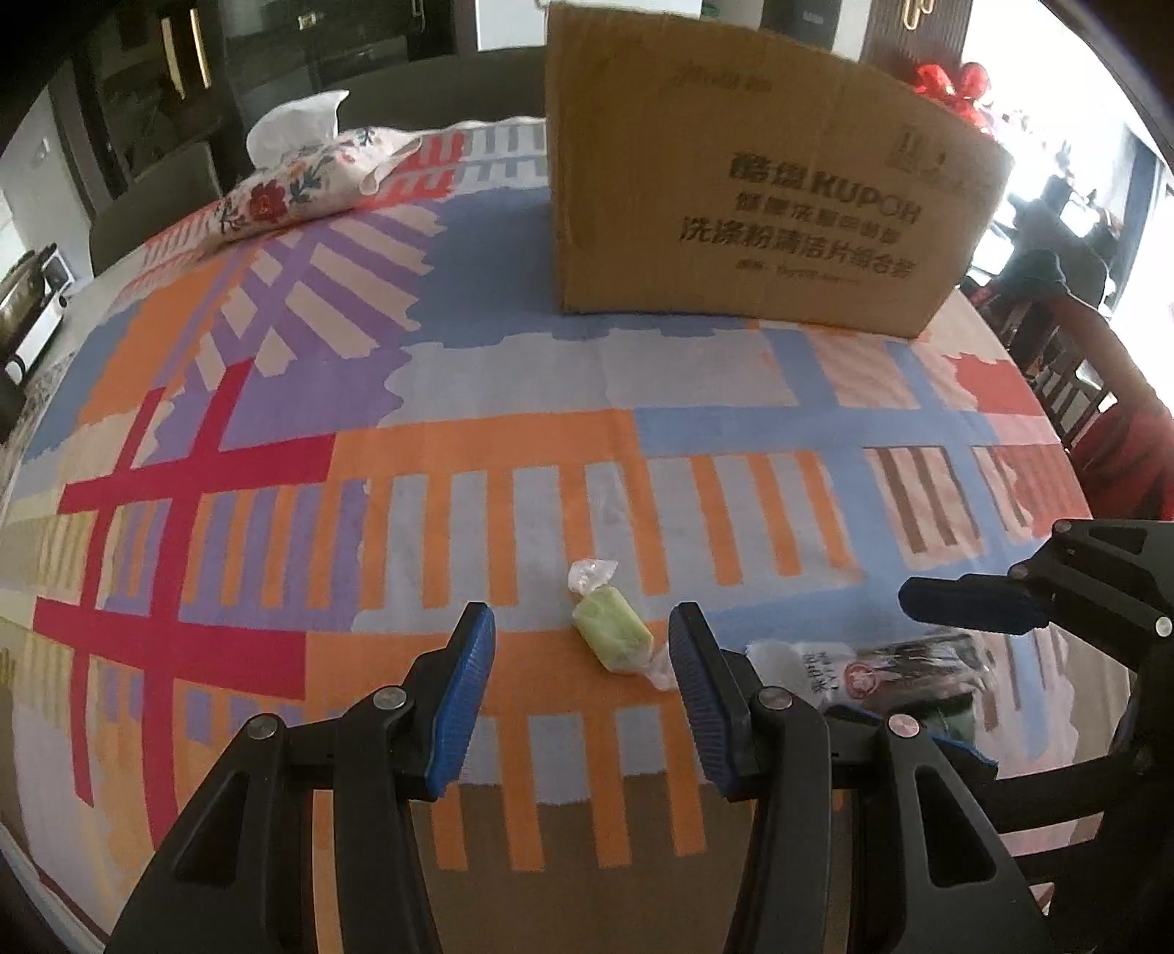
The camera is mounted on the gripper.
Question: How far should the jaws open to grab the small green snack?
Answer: 1.7 centimeters

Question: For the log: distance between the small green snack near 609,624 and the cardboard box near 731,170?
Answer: 17.4 centimeters

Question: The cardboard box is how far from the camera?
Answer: 13.6 centimeters

